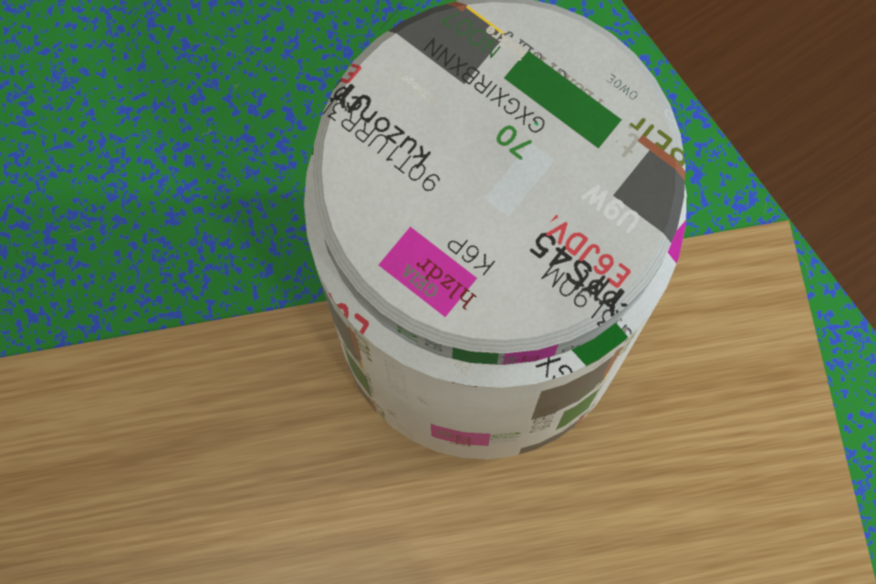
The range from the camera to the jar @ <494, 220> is 278 mm.
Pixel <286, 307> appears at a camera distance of 407 mm.
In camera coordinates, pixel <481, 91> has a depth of 283 mm.
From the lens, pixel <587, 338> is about 282 mm away.
